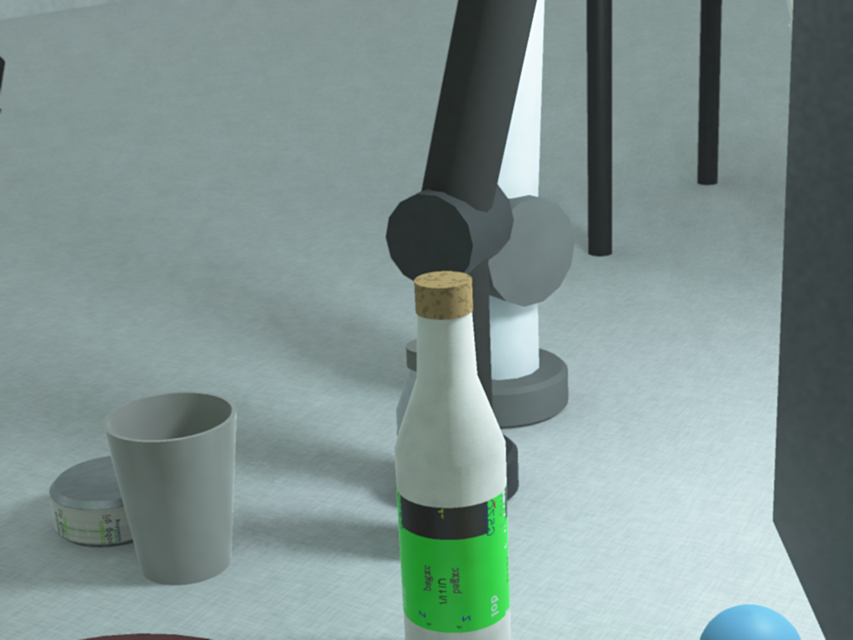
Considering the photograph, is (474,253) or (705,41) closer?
(474,253)

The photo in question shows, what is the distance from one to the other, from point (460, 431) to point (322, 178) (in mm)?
1354

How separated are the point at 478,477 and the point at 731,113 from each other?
179.5 cm

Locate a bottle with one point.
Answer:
(451, 479)

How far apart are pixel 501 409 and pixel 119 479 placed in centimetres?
34.2

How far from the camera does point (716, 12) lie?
71.27 inches

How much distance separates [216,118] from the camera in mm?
2565

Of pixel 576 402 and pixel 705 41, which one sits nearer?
pixel 576 402

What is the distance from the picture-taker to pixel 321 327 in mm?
1375

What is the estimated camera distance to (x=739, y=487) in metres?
0.989

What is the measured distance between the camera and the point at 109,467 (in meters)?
0.985

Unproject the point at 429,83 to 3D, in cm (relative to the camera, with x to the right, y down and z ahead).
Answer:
(0.6, -49.2, 285.8)

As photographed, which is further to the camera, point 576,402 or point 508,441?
point 576,402

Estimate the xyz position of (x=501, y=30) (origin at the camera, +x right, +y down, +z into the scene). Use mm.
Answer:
(47, -181, 859)

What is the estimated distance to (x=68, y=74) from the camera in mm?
3235

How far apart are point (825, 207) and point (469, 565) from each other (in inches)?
11.54

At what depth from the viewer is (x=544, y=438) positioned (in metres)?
1.087

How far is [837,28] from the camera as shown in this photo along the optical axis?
513mm
